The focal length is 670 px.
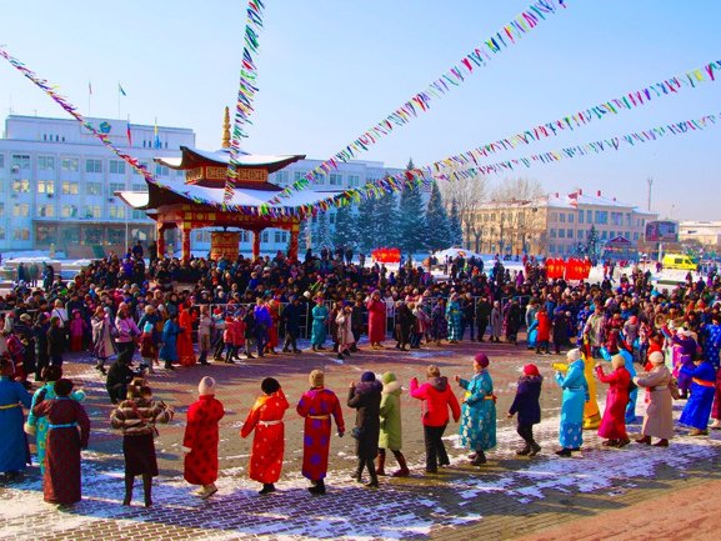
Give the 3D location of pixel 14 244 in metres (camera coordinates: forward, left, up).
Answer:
(60.74, 31.42, 2.38)

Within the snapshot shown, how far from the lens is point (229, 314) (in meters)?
16.1

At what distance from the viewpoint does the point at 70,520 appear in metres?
6.56

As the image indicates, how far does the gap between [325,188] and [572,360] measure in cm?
6573

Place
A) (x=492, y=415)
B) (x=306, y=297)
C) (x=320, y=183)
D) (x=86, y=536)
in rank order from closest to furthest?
(x=86, y=536), (x=492, y=415), (x=306, y=297), (x=320, y=183)

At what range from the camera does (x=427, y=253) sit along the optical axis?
64.8m

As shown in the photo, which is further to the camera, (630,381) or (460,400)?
(460,400)

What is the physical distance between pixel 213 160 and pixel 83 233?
4117cm

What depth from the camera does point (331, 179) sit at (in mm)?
75155

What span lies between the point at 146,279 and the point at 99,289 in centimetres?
438

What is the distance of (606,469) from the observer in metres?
8.50

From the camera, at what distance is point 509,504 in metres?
7.26

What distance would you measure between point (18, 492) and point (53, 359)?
5499mm

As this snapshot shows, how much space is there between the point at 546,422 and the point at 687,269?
42.8 meters

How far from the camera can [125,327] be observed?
1264cm

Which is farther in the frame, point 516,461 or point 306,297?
point 306,297

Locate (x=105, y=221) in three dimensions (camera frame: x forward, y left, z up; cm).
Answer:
(6255, 2386, 456)

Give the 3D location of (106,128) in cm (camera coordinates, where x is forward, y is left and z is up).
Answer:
(5800, 2201, 1236)

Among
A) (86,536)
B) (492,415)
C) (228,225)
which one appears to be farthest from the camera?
(228,225)

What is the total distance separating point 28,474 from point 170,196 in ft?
59.1

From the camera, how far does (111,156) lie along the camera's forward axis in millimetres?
63484

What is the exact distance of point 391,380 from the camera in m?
8.04

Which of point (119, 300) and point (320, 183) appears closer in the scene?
point (119, 300)
